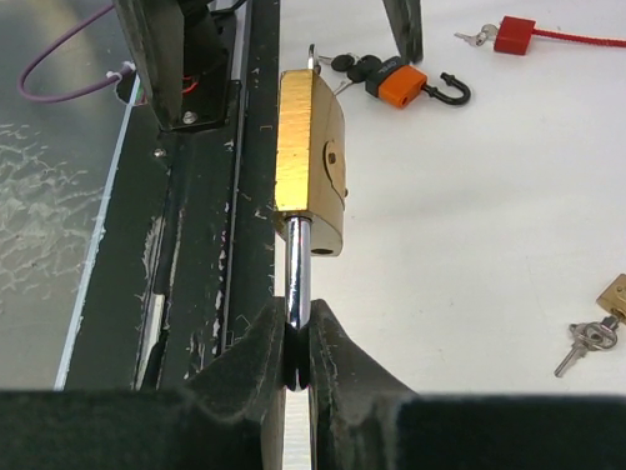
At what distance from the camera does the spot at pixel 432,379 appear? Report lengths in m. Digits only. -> 0.327
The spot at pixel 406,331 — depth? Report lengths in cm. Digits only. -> 34.9
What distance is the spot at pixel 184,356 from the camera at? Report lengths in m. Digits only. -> 0.364
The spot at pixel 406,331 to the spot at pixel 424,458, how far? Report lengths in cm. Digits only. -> 32.8
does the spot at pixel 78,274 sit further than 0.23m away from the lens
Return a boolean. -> True
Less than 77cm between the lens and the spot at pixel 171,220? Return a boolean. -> True
